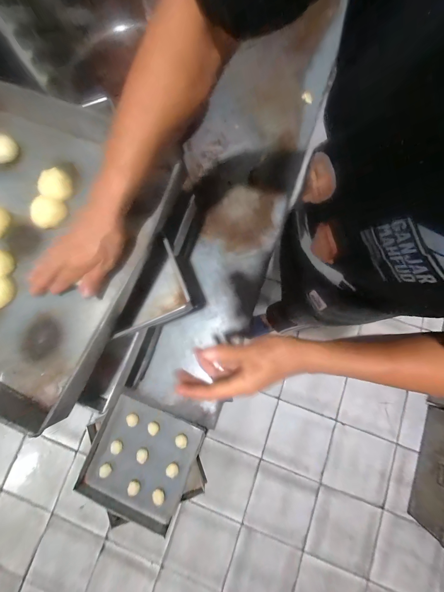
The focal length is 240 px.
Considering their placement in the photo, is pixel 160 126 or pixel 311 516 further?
pixel 311 516

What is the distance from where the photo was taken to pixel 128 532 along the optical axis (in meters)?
1.271

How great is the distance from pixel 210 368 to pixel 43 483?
65.34 inches

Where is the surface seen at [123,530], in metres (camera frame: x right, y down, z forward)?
(-0.521, 1.237, 1.278)

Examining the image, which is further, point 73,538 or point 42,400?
point 73,538

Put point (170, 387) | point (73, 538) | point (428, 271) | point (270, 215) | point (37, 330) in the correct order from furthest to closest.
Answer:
point (73, 538) → point (270, 215) → point (170, 387) → point (37, 330) → point (428, 271)

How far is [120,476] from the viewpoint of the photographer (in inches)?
45.70

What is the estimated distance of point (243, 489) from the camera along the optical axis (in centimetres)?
122.8

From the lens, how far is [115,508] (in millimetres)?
1142

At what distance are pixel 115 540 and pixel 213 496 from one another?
572mm

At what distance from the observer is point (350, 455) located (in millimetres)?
1289

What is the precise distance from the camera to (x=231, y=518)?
3.978 ft

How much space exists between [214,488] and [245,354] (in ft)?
4.238

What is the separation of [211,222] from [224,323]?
28.2 centimetres

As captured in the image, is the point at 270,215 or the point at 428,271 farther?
the point at 270,215

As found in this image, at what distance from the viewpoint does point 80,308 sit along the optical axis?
405mm

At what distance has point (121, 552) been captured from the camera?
3.991ft

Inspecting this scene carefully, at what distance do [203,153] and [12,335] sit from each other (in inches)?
25.73

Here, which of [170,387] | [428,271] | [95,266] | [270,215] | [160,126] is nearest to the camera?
[428,271]

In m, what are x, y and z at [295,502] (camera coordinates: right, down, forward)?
(0.377, 1.061, 1.243)

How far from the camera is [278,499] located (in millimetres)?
1241

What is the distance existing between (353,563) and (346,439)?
522mm

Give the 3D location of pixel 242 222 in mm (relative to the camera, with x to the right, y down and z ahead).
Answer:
(56, -204, 676)
